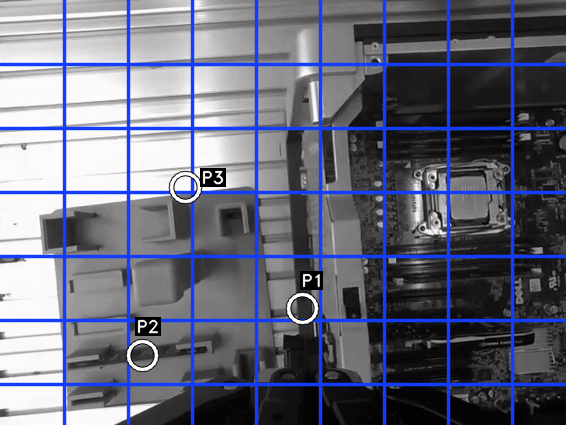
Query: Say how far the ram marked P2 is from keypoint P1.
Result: Around 0.170m, point to point.
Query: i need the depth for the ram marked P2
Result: About 0.354m.
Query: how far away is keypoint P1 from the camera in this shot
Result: 0.359m, roughly.
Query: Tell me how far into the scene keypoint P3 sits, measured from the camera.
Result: Roughly 0.374m from the viewpoint.
